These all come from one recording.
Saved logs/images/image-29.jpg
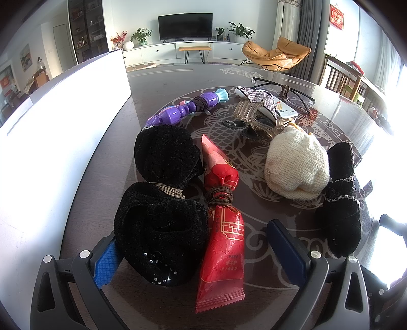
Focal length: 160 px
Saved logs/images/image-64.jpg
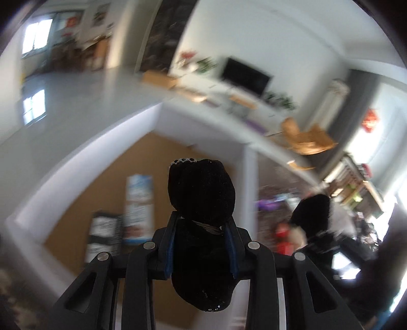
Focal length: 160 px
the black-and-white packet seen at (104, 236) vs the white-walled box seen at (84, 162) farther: The white-walled box
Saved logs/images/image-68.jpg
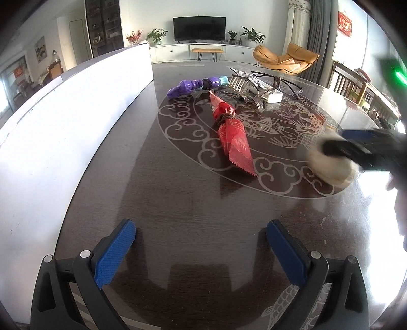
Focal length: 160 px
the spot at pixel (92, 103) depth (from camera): 14 cm
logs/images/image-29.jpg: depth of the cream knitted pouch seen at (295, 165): 10 cm
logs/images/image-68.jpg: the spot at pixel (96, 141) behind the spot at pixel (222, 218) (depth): 5 cm
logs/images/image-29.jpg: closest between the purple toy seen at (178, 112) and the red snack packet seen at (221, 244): The red snack packet
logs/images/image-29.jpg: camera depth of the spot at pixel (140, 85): 28 cm
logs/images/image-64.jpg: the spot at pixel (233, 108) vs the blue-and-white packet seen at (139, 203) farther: The spot at pixel (233, 108)
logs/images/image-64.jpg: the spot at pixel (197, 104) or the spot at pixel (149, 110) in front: The spot at pixel (149, 110)
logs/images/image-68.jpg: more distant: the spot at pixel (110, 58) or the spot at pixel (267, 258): The spot at pixel (110, 58)
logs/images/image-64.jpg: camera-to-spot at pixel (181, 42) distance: 213 cm
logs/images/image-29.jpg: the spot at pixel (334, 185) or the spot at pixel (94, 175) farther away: The spot at pixel (94, 175)
